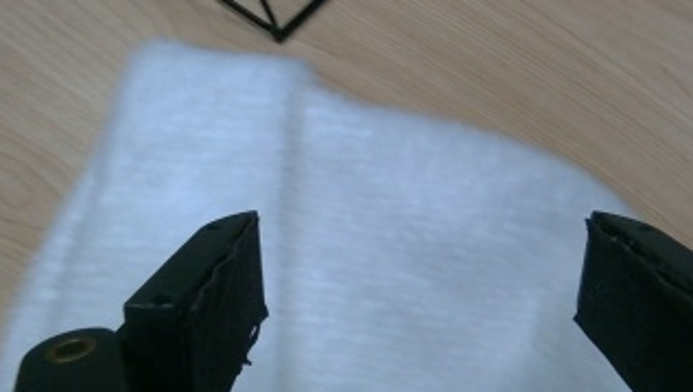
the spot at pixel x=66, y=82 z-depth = 22.2 cm.
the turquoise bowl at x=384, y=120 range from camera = Turquoise bowl not visible.
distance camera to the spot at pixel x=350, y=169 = 20.7 cm.
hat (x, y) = x=379, y=266
